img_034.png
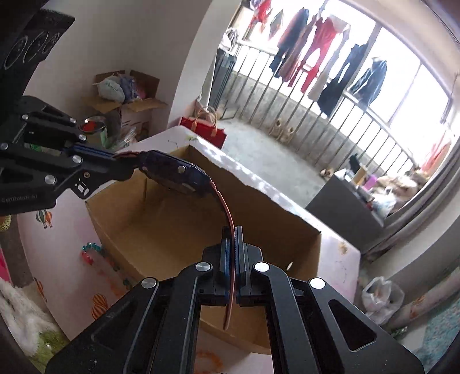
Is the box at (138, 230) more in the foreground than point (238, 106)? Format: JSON {"value": true}
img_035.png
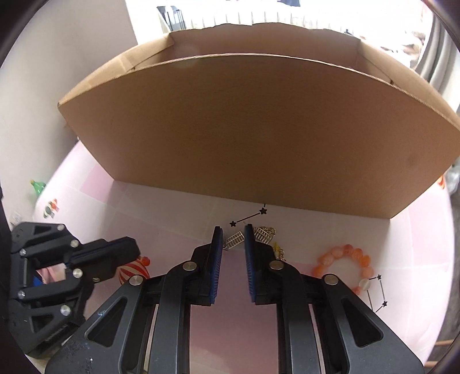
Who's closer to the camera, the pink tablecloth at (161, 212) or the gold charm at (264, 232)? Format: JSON {"value": "gold charm"}
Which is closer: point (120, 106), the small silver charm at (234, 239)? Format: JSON {"value": "point (120, 106)"}
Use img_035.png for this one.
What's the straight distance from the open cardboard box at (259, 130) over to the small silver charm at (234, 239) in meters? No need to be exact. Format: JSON {"value_m": 0.1}
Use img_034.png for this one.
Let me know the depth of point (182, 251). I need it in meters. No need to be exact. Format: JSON {"value_m": 0.3}
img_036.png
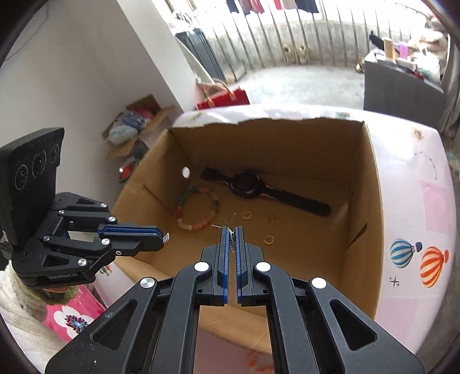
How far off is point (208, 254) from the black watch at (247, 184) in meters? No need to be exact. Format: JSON {"value_m": 0.2}
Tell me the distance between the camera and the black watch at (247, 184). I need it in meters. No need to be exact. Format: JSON {"value_m": 0.3}
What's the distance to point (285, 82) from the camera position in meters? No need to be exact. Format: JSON {"value_m": 1.6}
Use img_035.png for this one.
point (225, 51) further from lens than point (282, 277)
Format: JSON {"value": true}
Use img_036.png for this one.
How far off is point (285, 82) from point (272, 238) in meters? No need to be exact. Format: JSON {"value_m": 1.8}
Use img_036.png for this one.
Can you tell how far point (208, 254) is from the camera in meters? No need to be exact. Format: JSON {"value_m": 0.1}
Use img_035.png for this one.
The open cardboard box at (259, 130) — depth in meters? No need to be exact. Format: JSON {"value_m": 0.1}
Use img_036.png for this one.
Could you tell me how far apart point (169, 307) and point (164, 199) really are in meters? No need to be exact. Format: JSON {"value_m": 0.3}
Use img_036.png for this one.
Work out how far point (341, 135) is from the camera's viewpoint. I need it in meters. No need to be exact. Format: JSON {"value_m": 0.2}
